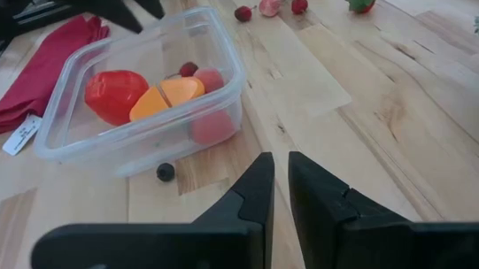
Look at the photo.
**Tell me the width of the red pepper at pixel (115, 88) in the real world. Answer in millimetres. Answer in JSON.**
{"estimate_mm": 51}

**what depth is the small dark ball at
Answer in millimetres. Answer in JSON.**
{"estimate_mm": 247}

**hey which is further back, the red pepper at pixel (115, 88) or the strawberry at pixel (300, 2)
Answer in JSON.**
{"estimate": "strawberry"}

